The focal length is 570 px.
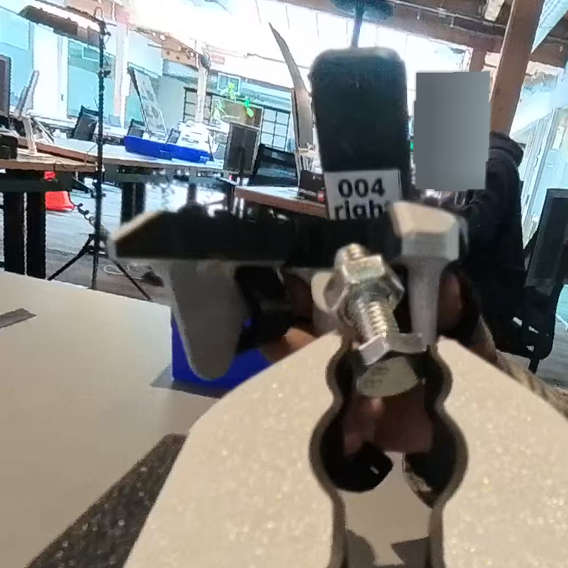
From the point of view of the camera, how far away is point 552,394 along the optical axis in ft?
1.211

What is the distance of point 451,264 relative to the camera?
20.8 cm

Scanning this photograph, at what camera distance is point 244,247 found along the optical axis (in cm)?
22.5

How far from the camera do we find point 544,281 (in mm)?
1775

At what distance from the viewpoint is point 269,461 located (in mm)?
88

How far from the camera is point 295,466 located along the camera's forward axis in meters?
0.086

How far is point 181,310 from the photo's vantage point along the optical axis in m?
0.212
